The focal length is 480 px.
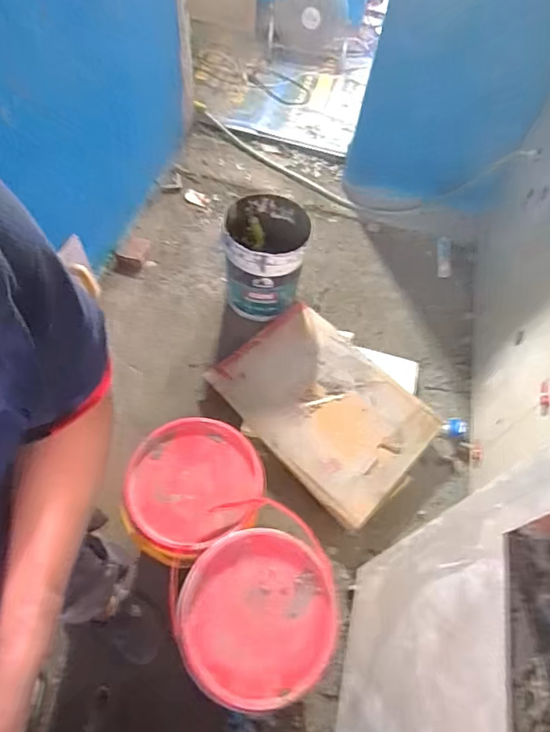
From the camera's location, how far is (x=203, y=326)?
5.734 feet

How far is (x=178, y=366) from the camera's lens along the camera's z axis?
1.647m

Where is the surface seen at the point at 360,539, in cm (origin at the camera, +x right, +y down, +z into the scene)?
(25.3, 50.3, 141.6)

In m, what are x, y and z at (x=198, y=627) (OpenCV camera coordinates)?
(-0.146, 0.498, 0.941)

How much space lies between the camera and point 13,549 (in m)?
0.424

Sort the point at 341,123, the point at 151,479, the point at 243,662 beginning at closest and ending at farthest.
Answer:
the point at 243,662 → the point at 151,479 → the point at 341,123

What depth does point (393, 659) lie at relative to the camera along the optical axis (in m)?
0.875

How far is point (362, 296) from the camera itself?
189.5 centimetres

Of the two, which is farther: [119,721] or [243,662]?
[119,721]

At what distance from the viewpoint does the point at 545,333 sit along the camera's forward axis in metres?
1.304

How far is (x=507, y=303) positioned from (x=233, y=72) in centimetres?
171.5

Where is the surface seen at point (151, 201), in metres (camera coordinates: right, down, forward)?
(-0.533, -0.721, 2.048)

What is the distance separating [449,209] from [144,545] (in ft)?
5.727

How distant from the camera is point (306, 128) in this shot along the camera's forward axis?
2.316 m

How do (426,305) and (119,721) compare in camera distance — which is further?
(426,305)

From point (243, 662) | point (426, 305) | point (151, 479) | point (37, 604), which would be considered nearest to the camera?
point (37, 604)

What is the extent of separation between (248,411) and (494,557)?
982 millimetres

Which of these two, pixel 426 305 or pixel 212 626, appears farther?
pixel 426 305

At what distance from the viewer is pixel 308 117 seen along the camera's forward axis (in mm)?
2355

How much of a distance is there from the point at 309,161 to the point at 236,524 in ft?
5.695

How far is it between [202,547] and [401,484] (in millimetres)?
647

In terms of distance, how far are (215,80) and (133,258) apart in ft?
3.970

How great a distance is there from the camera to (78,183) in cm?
193.4
